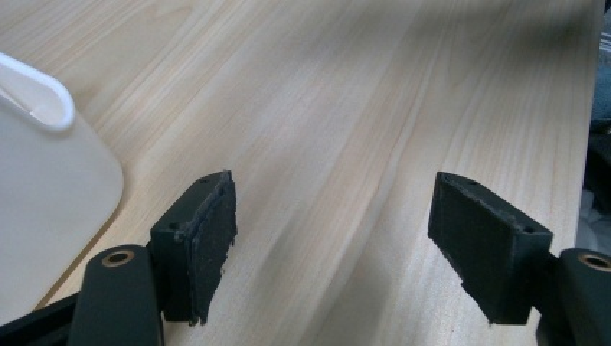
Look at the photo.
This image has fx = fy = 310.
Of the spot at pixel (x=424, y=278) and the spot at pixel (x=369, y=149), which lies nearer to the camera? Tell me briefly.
Looks like the spot at pixel (x=424, y=278).
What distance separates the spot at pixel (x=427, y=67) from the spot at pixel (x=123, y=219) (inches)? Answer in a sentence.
The distance is about 6.8 inches.
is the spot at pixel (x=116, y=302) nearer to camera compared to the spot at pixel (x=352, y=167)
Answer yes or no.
Yes.
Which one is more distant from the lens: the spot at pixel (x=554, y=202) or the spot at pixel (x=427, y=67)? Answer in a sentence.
The spot at pixel (x=427, y=67) is further.
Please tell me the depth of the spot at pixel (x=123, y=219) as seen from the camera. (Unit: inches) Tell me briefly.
Roughly 5.3 inches from the viewpoint.
